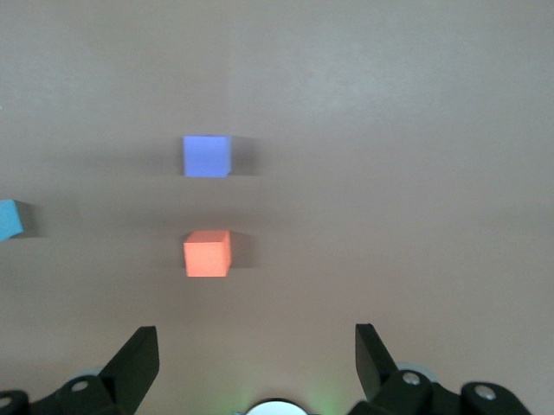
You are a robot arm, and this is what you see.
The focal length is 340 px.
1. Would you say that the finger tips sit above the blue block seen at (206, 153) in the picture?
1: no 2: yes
1
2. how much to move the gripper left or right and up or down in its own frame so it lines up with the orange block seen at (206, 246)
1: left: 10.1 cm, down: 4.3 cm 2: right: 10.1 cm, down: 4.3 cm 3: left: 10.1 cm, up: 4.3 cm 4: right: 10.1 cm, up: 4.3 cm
1
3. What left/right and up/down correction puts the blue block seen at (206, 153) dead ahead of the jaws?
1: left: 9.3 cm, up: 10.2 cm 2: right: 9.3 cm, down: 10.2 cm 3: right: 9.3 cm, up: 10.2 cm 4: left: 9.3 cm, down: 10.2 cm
1
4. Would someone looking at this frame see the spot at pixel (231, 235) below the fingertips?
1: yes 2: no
2
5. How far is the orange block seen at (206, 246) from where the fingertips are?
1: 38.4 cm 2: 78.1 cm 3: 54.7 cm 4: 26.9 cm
1
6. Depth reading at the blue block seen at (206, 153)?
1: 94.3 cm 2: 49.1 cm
2
